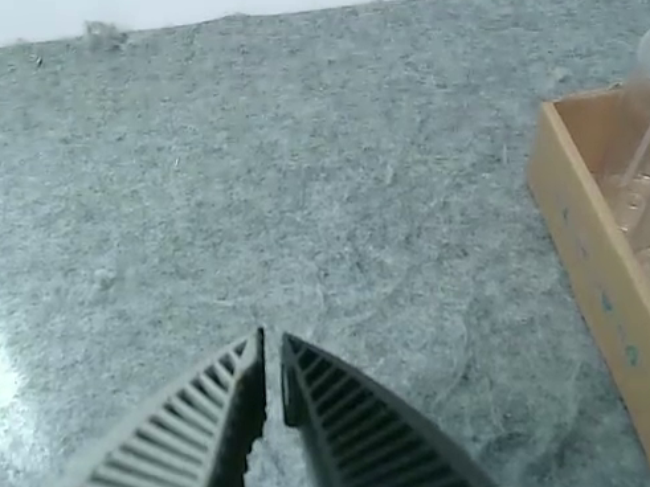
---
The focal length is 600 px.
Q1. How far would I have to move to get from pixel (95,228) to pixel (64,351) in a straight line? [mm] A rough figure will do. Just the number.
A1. 81

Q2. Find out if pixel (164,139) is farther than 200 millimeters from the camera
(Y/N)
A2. Y.

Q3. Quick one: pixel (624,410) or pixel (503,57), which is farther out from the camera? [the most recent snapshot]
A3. pixel (503,57)

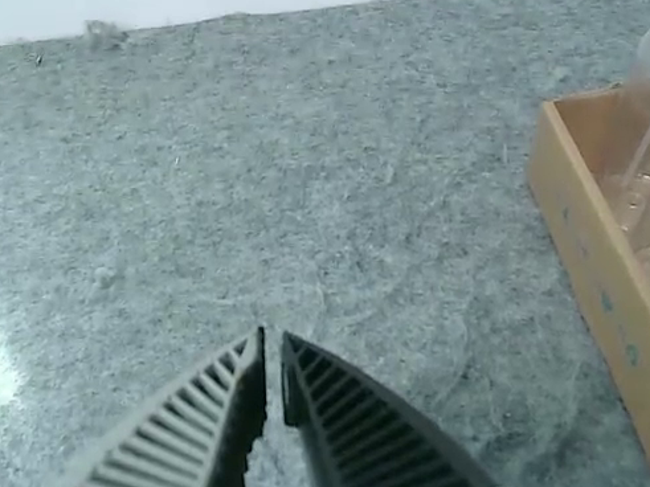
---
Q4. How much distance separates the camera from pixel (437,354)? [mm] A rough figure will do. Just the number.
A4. 277

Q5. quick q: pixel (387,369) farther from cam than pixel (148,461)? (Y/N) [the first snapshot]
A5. Y.

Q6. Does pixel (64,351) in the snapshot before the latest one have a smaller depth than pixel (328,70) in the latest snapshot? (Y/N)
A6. Y.

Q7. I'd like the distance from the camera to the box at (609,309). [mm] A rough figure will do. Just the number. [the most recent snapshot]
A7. 257

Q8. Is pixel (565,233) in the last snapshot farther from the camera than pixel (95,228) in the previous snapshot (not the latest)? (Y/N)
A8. N.

